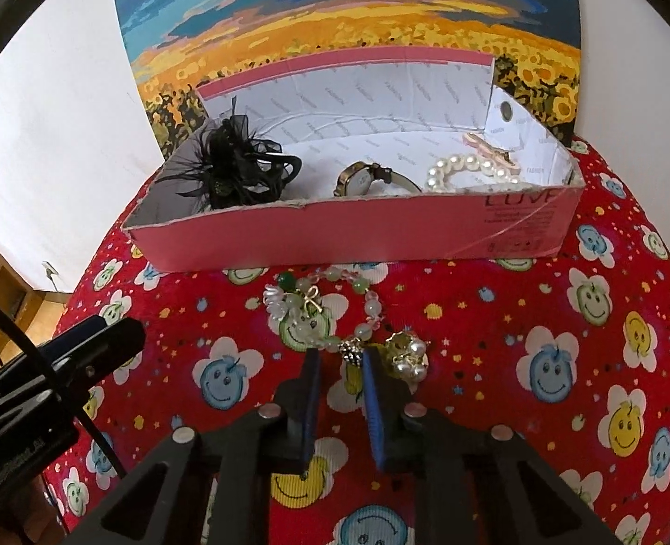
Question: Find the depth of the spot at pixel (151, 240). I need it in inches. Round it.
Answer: 6

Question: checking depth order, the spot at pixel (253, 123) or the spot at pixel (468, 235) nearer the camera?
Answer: spot at pixel (468, 235)

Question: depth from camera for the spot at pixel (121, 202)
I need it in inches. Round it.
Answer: 18

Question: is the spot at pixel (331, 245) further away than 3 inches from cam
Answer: yes

